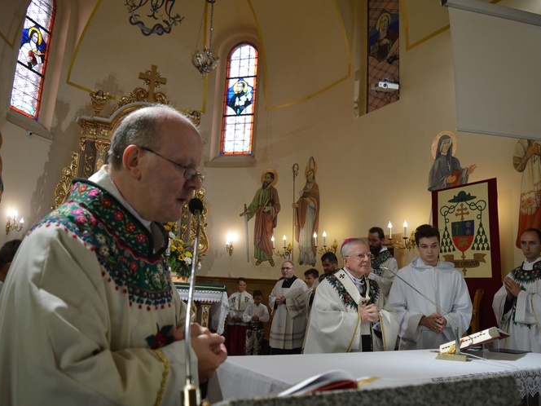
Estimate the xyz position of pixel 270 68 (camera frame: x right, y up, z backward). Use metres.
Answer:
(-0.01, 3.52, -12.57)

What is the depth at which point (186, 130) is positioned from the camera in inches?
66.7

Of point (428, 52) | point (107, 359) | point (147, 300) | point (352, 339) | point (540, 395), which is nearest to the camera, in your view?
point (107, 359)

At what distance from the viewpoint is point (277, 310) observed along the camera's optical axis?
8.55 meters

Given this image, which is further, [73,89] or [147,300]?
[73,89]

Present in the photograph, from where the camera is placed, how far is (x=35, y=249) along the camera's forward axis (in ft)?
4.46

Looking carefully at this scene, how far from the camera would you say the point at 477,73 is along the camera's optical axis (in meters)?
4.06

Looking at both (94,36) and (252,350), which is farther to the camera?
(94,36)

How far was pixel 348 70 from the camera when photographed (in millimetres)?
10244

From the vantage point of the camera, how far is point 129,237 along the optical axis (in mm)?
1582

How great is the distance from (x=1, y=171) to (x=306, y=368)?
890 cm

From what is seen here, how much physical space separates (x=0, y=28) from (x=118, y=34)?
346 centimetres

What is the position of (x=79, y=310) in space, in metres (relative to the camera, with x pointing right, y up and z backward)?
(-0.52, -0.29, -1.32)

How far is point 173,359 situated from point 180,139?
2.37ft

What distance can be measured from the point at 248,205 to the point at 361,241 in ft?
26.0

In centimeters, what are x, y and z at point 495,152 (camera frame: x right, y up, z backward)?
(315, 71, -672)

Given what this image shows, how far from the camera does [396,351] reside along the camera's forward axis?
3.29 meters

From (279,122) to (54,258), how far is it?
35.7 ft

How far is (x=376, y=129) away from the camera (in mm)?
9087

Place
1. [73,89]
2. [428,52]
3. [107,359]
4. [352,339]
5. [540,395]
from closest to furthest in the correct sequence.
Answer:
1. [107,359]
2. [540,395]
3. [352,339]
4. [428,52]
5. [73,89]

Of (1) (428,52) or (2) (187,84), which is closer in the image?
(1) (428,52)

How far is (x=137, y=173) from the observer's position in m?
1.63

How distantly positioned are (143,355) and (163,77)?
433 inches
